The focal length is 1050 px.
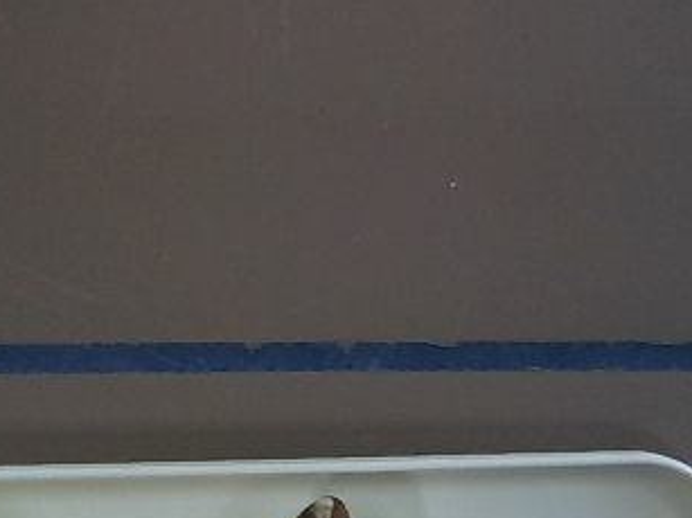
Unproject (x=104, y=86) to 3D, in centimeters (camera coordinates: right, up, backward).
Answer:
(-7.7, 5.5, -33.7)

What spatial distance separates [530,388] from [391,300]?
0.180ft

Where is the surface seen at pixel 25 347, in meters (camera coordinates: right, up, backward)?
(-0.103, -0.029, -0.343)

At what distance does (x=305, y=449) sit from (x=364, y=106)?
0.373ft

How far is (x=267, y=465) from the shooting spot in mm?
339

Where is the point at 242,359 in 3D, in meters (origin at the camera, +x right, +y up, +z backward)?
(-0.034, -0.033, -0.345)

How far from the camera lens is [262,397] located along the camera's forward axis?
346 mm

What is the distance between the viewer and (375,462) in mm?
343

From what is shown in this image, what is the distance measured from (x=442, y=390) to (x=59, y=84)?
15.9 centimetres

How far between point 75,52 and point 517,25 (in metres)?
0.143

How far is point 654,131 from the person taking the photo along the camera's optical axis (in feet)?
1.127

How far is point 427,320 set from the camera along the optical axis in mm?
346

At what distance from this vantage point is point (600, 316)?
1.139 ft

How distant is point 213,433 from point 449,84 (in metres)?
0.138

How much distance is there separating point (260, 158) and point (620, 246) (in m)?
0.122

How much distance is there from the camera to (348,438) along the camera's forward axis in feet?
1.139

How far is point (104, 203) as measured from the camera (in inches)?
13.38

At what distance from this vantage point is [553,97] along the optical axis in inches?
13.44
